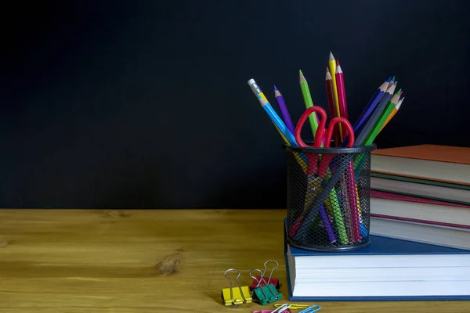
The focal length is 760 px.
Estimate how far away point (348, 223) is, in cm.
71.7
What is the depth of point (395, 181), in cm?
76.9
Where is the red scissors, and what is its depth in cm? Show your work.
Position in the image: (320, 137)
Endpoints: (318, 175), (324, 110)
Apparent span = sqrt((324 - 318)^2 + (175 - 110)^2) = 65 px
Actual span ≈ 6.1 cm
Depth = focal length * actual span / apparent span = 760 * 6.1 / 65 = 71.3 cm
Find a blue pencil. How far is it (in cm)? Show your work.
Position in the image: (368, 109)
Endpoints: (343, 147), (391, 77)
Apparent span = sqrt((391 - 343)^2 + (147 - 77)^2) = 85 px
Actual span ≈ 8.0 cm
Depth = focal length * actual span / apparent span = 760 * 8.0 / 85 = 71.5 cm
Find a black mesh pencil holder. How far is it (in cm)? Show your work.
Position in the image: (328, 197)
Endpoints: (327, 250), (330, 148)
Apparent span = sqrt((330 - 327)^2 + (250 - 148)^2) = 102 px
Actual span ≈ 9.7 cm
Depth = focal length * actual span / apparent span = 760 * 9.7 / 102 = 72.3 cm
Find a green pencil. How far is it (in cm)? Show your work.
Position in the image: (308, 102)
Endpoints: (300, 70), (314, 137)
Apparent span = sqrt((314 - 300)^2 + (137 - 70)^2) = 68 px
Actual span ≈ 6.8 cm
Depth = focal length * actual span / apparent span = 760 * 6.8 / 68 = 76.0 cm
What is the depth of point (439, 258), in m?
0.69
